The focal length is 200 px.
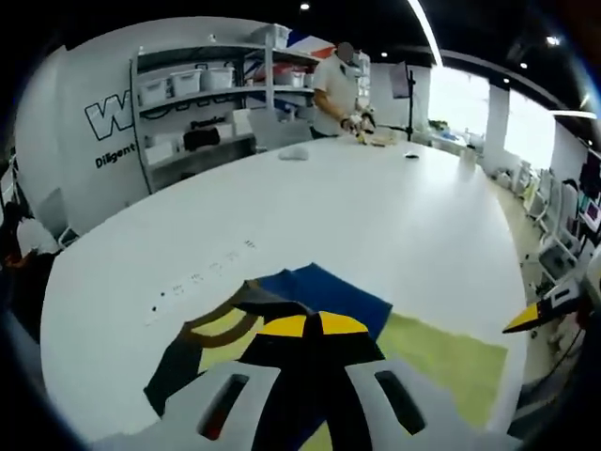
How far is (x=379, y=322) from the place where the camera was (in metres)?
0.228

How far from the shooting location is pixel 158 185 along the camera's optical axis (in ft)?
5.898

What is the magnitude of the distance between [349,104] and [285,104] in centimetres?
206.2

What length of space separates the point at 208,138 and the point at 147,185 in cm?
95.9

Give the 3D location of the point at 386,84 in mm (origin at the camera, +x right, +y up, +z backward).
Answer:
(2215, 3843, -4070)

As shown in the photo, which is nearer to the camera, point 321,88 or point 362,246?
point 362,246

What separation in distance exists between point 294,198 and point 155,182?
208.6 cm

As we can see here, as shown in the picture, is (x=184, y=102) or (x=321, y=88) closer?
(x=321, y=88)

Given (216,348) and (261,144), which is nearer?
(216,348)

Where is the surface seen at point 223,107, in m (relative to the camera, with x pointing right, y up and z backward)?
(-1.096, 1.582, -2.170)

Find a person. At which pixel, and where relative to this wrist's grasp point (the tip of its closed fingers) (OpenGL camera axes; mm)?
[336,89], offset (231, 1026, -1054)

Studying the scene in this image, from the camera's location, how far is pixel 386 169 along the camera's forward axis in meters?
0.771

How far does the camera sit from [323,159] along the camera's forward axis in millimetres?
873

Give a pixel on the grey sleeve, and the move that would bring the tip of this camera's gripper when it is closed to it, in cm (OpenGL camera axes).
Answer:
[173,368], offset (-16.9, -13.6, -4.1)

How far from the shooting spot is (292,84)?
2.217 meters

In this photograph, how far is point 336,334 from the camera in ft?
0.252

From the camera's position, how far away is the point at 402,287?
28.6 cm

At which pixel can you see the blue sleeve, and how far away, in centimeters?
(328, 292), 28.1 centimeters

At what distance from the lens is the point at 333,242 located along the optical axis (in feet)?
1.268

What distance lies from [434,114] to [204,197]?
18.537 feet
